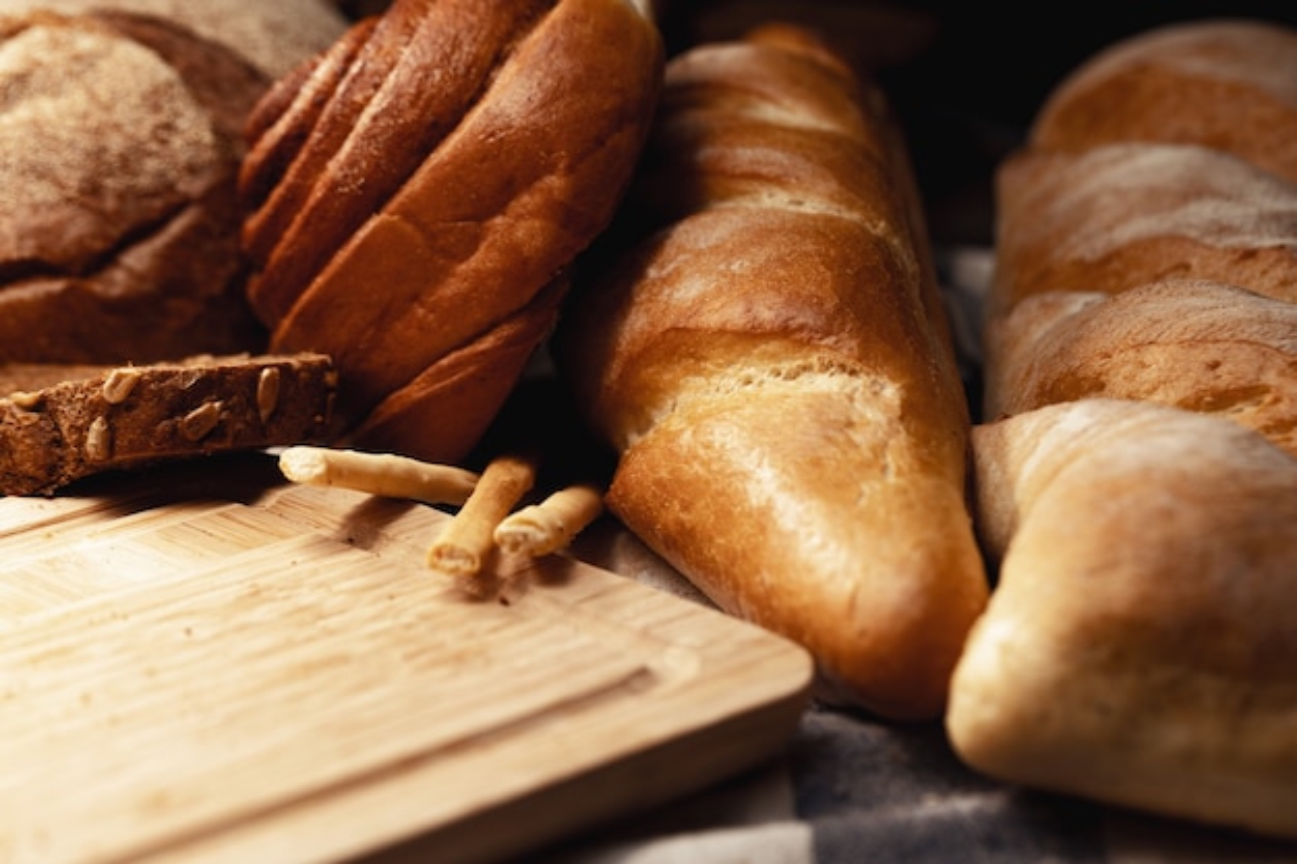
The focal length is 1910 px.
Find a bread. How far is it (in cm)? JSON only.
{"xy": [784, 373], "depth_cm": 54.1}
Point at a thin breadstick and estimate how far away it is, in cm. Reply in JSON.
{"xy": [378, 475], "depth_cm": 55.1}
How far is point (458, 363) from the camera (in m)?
0.59
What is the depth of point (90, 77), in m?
0.64
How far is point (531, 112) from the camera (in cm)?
57.2
